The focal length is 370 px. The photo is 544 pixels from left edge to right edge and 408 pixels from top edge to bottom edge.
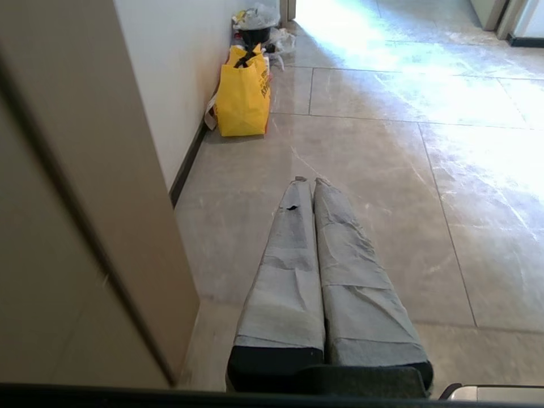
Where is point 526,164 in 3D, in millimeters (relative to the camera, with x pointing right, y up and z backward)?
(837, 131, -1192)

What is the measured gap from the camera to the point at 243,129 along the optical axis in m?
1.247

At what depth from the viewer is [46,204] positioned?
0.850 ft

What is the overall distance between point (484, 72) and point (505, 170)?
730 mm

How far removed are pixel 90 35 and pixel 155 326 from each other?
0.365 m

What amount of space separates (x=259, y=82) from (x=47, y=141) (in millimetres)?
1037

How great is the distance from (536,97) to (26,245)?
1.838m

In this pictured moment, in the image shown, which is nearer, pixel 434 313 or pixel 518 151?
pixel 434 313

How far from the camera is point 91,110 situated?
334 millimetres

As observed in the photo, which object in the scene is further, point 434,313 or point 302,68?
point 302,68

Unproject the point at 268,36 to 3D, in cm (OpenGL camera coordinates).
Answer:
(-1.4, 75.0, -165.7)

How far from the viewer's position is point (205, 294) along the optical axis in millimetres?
848

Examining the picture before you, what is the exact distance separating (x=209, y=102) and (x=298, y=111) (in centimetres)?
34.1

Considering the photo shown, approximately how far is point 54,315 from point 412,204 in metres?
0.972

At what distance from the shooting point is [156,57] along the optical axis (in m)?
0.896

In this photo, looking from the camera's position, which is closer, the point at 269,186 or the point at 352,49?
the point at 269,186

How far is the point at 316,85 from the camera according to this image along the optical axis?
1.561 meters

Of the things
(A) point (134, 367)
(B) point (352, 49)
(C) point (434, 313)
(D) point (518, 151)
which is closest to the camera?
(A) point (134, 367)

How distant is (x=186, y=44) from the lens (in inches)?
43.23

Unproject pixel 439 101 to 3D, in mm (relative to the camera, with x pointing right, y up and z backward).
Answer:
(676, 415, -1477)

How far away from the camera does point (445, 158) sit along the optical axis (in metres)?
1.206

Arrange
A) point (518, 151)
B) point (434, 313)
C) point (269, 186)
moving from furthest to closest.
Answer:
1. point (518, 151)
2. point (269, 186)
3. point (434, 313)

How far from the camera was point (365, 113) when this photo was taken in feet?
4.613
